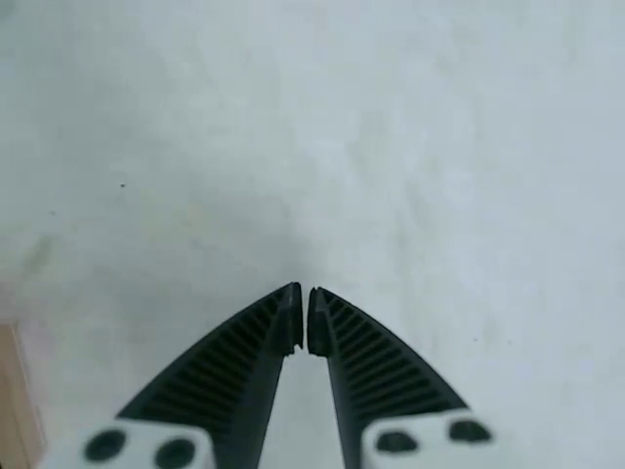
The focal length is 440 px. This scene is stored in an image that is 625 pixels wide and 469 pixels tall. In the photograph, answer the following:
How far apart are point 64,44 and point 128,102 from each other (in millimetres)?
20

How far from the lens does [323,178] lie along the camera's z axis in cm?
11.7

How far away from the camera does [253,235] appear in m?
0.123

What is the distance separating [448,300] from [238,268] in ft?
0.200

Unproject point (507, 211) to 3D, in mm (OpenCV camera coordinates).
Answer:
(49, -6, 118)

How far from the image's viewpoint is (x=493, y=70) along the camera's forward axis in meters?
0.108

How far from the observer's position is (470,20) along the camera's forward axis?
4.12 inches

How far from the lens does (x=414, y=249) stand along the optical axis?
122 millimetres

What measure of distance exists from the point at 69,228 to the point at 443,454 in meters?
0.111

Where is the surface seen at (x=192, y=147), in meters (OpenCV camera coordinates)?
(-0.034, -0.023, 0.116)

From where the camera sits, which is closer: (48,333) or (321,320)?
(321,320)

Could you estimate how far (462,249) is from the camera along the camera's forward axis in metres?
0.122

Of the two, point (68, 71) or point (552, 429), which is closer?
point (68, 71)

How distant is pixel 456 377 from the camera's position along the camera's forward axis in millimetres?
134

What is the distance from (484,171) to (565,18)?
39 millimetres

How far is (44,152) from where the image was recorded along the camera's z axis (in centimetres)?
11.8

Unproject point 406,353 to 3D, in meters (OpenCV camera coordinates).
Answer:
(0.018, 0.026, 0.096)

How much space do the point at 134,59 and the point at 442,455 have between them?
110mm

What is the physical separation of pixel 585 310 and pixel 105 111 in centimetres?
14.1

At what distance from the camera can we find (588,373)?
132 mm

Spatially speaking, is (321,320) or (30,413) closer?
(321,320)
